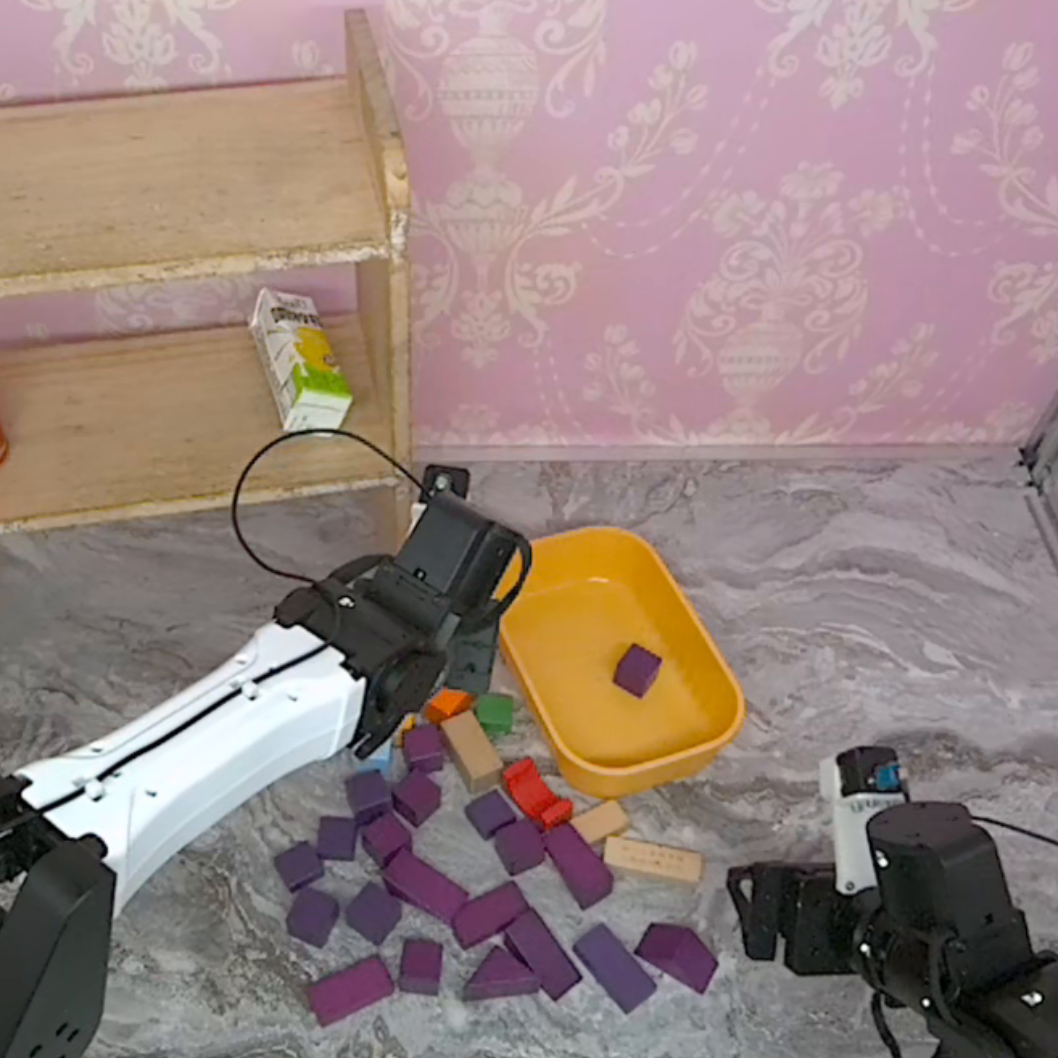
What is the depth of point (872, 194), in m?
1.031
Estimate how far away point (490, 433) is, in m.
1.246
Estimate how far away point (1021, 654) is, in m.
1.076
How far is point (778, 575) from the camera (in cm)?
113.7
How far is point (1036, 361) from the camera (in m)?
1.180
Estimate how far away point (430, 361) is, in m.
1.177
